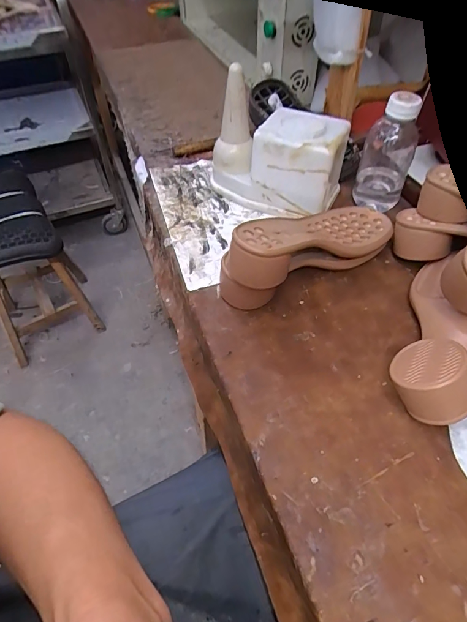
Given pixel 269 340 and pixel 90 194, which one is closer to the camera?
pixel 269 340

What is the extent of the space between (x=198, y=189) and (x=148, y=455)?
2.422 feet

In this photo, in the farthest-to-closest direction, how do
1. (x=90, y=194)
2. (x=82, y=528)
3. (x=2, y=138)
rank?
(x=90, y=194) > (x=2, y=138) > (x=82, y=528)

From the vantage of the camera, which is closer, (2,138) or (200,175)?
(200,175)

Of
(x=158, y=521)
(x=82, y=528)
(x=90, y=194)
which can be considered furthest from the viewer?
(x=90, y=194)

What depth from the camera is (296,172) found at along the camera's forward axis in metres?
0.54

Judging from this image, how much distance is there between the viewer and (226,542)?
43.0 cm

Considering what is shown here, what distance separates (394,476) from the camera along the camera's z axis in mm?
358

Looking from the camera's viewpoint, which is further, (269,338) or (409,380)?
(269,338)

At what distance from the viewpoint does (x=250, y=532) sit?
404 mm

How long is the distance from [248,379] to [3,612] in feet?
1.02

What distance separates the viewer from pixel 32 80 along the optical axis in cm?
134.5

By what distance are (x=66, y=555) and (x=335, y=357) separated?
32.5 cm

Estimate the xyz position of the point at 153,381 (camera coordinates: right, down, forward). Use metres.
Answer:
(-0.246, 0.216, 1.211)

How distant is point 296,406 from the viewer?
0.40 metres

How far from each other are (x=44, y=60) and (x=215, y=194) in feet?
3.22

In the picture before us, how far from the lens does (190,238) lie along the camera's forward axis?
56.8 centimetres

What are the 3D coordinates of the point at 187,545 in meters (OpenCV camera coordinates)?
(-0.049, 0.250, 0.420)

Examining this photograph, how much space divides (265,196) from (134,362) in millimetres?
837

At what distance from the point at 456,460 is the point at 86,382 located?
3.566 ft

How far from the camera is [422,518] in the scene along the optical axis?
13.22 inches

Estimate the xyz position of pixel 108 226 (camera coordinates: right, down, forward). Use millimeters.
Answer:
(-518, -353, 1633)

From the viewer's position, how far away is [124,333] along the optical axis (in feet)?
4.35
